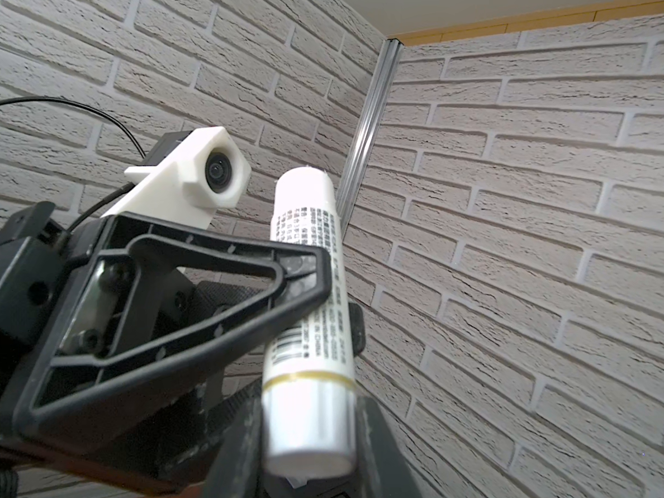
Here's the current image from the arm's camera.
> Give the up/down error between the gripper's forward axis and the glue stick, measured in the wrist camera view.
Up: 13 millimeters
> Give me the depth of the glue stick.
90 millimeters
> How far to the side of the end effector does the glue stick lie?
Left: 2 millimeters
